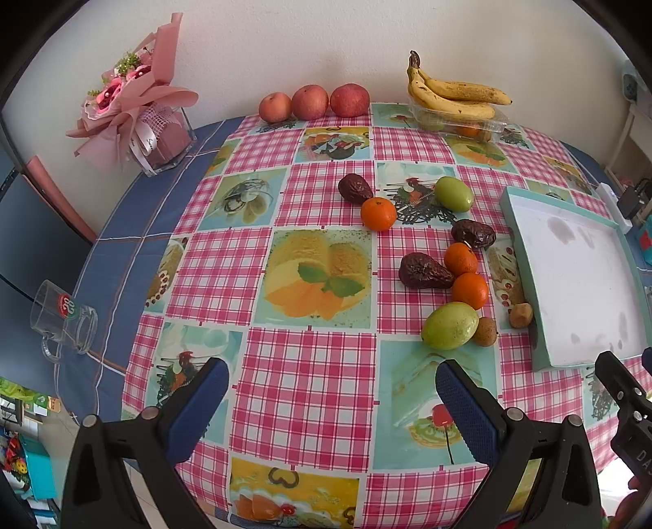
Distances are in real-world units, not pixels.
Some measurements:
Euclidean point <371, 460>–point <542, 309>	0.227 m
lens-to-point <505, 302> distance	0.209 m
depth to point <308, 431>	0.178 m
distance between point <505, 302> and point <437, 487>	0.187 m
